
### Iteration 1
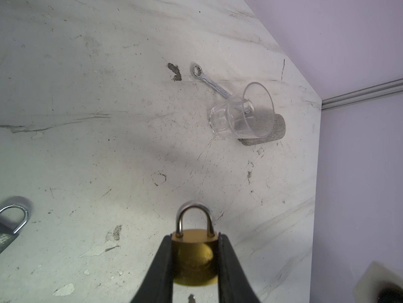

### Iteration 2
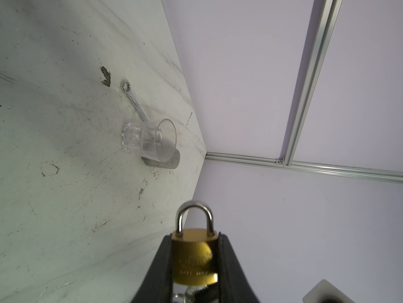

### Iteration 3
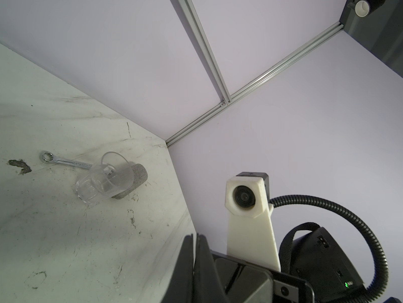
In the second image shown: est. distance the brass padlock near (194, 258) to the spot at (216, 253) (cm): 1.2
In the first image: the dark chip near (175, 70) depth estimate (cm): 28.9
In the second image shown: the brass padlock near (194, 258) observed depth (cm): 7.5
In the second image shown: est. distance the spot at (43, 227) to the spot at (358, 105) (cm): 77.0
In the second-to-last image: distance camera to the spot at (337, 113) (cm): 55.0
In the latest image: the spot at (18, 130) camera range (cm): 30.0
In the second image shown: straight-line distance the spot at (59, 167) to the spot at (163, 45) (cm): 37.2
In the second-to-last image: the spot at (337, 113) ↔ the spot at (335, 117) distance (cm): 1.5
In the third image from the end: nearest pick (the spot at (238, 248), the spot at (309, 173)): spot at (238, 248)
